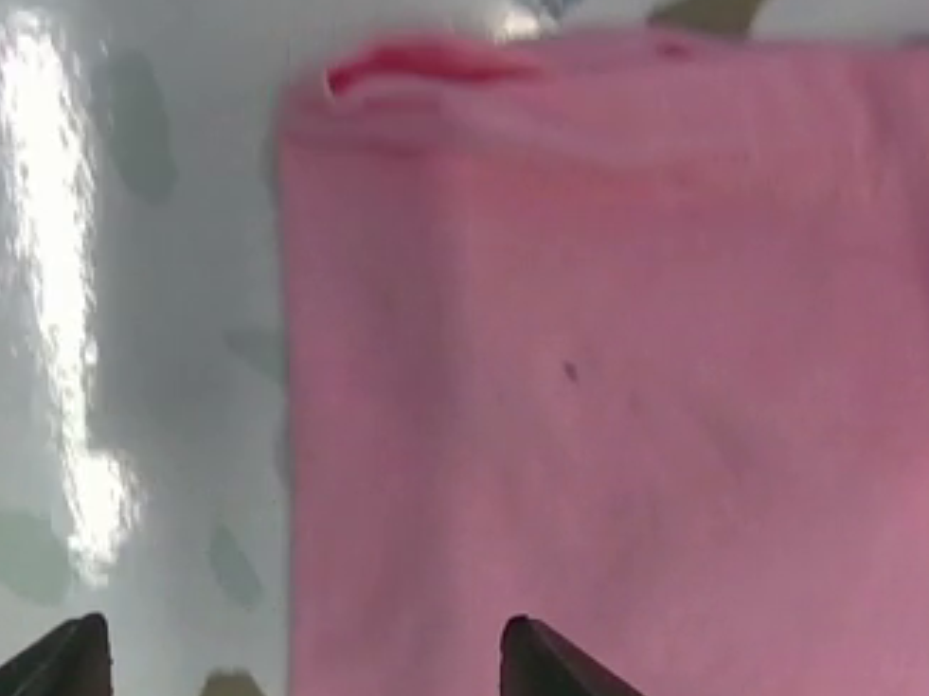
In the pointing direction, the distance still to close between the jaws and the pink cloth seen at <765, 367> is 51 mm.
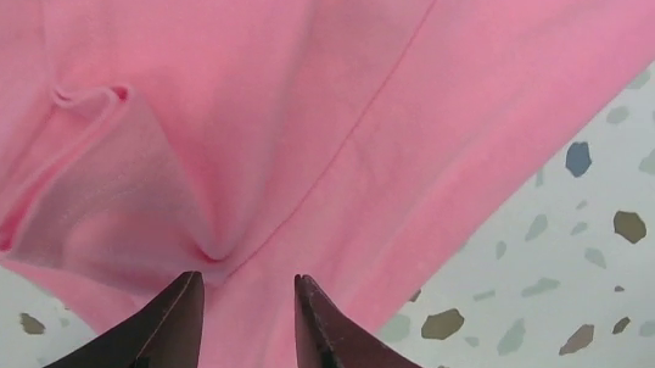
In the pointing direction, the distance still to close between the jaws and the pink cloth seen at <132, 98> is 59 mm.
